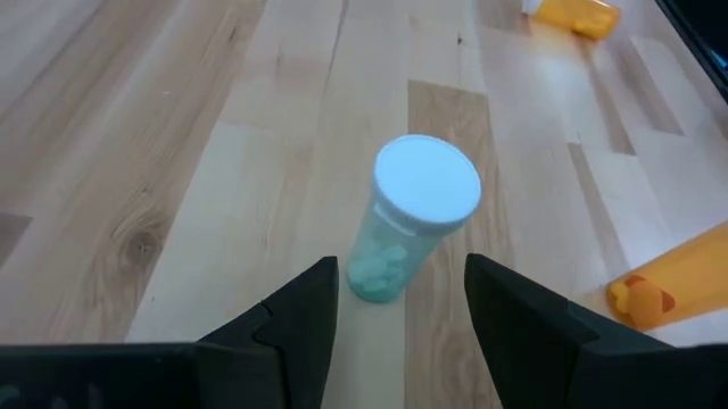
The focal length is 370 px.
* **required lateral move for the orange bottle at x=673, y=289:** right
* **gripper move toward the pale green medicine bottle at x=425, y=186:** 0.3cm right, 3.1cm up, 1.6cm back
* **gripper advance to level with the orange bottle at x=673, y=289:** 1.2cm
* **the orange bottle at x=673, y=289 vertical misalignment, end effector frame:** 1.4cm down
